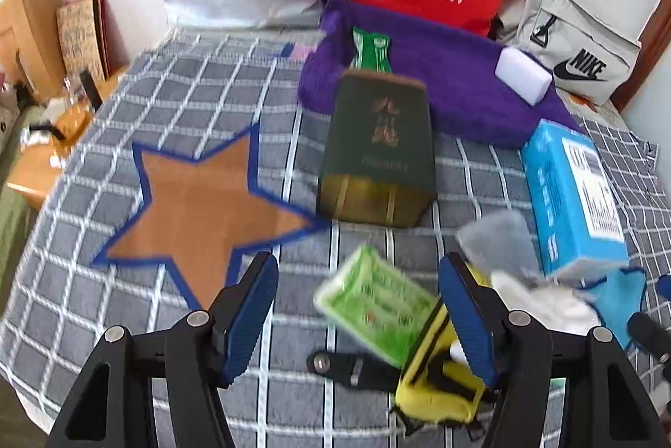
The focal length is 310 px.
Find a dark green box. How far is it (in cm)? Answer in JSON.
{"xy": [378, 152], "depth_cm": 20.5}
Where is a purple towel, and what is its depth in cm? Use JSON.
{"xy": [453, 82], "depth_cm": 37.8}
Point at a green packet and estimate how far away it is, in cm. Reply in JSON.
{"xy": [378, 307], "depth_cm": 17.8}
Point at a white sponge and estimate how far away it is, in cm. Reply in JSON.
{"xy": [523, 75], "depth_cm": 37.2}
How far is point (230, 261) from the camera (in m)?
0.20
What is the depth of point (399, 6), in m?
0.40
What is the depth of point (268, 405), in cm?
15.1
